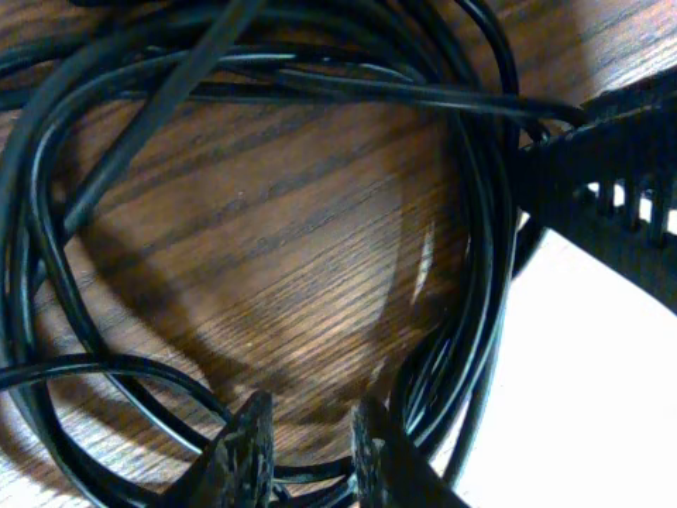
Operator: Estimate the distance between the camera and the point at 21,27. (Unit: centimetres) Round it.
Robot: 7 centimeters
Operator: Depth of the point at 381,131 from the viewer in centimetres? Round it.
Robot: 10 centimeters
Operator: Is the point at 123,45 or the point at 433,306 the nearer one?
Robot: the point at 123,45
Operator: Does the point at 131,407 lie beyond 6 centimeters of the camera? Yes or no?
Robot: yes
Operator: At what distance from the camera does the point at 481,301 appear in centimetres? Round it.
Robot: 11 centimeters
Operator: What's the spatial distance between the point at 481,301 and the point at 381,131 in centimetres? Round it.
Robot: 5 centimeters
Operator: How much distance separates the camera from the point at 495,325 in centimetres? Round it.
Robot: 11 centimeters
